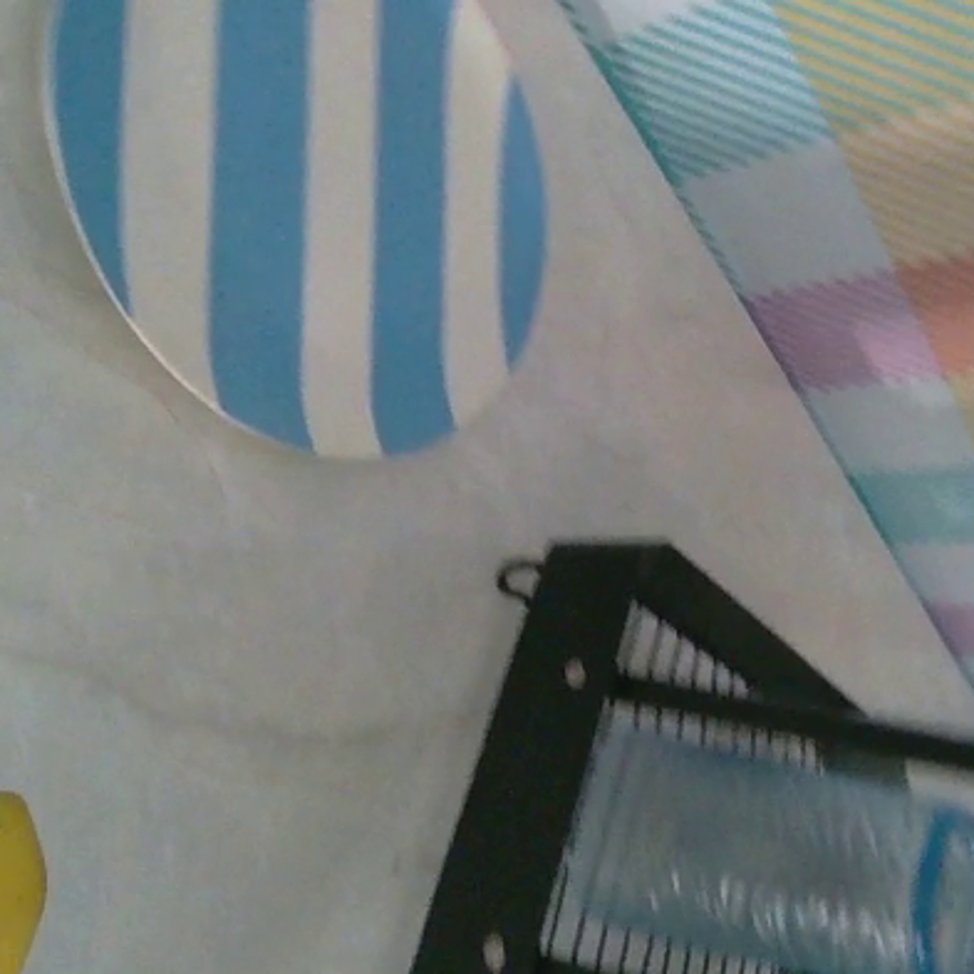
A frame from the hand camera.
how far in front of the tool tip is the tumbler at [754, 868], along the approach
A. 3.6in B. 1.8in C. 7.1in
C

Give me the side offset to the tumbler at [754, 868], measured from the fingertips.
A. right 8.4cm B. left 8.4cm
A

